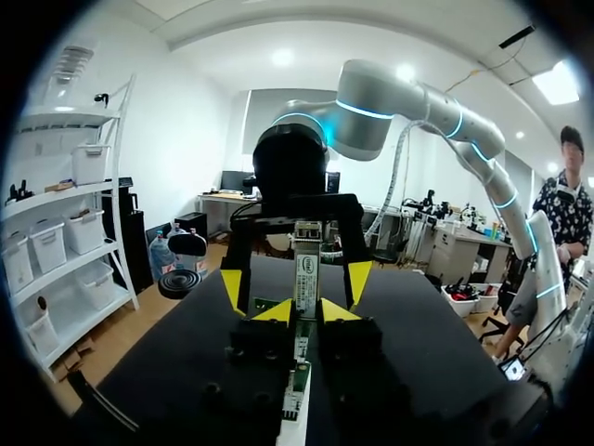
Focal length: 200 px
the depth at the small optical module at <306, 269>? Give it in centimetres.
Answer: 11
Answer this for the image: the point at <210, 206> closer to the camera than the point at <328, 129>?
Answer: No
Could you work out the distance between the point at <256, 168> and the small optical module at <306, 269>? Give it in centimetres.
Answer: 11
From the point at <328, 129>, how far is the point at <210, 206>? Give it in centimetres.
Answer: 299
What's the distance to the point at <256, 168> from the camera position? Give it in centimetres.
Answer: 17
Distance from the point at <401, 228> to the point at <425, 191>? Give it in centimetres.
Answer: 87
How far does the camera sit from the point at <236, 134>? Give it in centimetres.
Answer: 289
